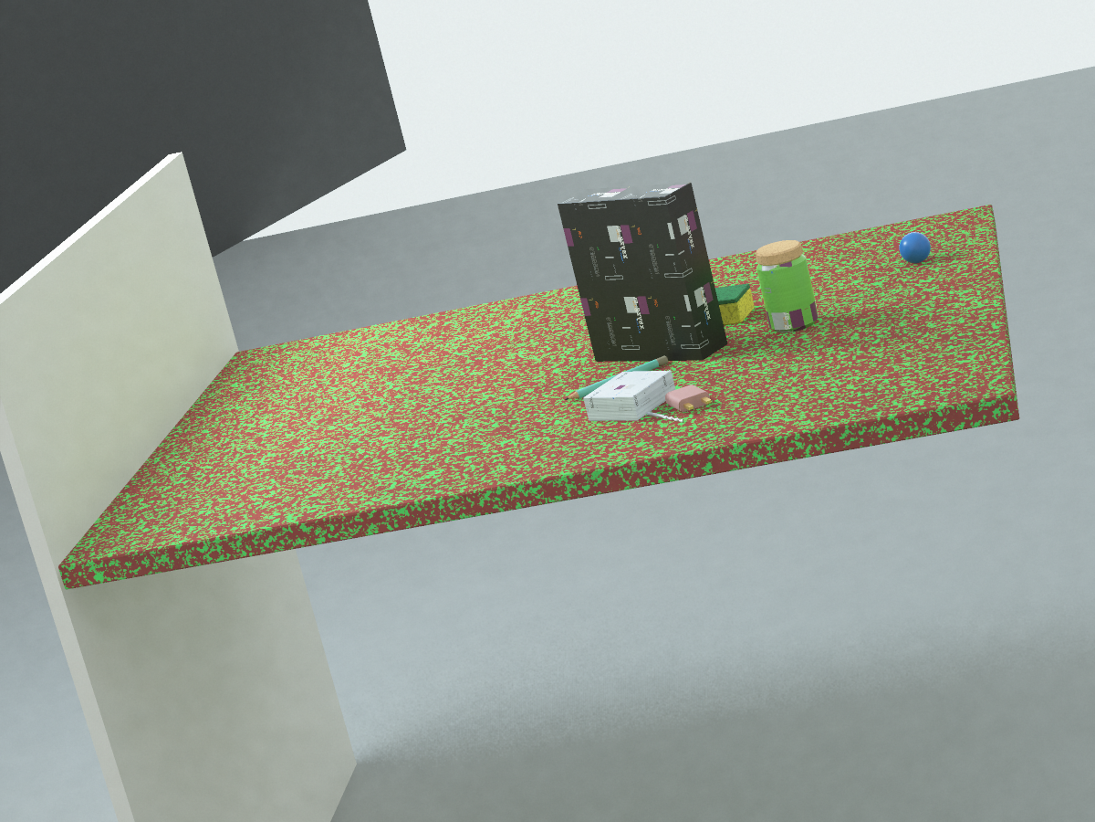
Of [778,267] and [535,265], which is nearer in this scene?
[778,267]

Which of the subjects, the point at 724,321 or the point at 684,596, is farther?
the point at 684,596

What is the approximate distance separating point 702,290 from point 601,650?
1.131m

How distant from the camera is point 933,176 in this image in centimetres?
651.3

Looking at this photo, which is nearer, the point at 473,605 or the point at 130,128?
the point at 473,605

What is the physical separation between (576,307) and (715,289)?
10.88 inches

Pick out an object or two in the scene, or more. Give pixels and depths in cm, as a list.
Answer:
- box (643, 273): 305.5 cm
- jar (786, 286): 305.1 cm

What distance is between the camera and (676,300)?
3.040m

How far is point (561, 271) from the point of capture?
21.298 feet

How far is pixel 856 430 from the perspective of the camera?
8.861 feet

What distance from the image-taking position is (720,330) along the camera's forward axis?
307.8 centimetres

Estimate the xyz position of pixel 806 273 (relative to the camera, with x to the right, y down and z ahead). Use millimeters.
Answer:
(314, -167, 3062)

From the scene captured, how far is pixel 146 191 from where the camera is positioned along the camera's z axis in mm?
3398

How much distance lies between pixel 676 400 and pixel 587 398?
109 millimetres

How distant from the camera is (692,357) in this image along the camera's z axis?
3.059m

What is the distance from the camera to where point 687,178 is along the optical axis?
7.180 meters

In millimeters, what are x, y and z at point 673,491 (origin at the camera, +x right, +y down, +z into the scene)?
(235, 150, 4683)

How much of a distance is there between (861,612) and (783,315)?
0.998 metres
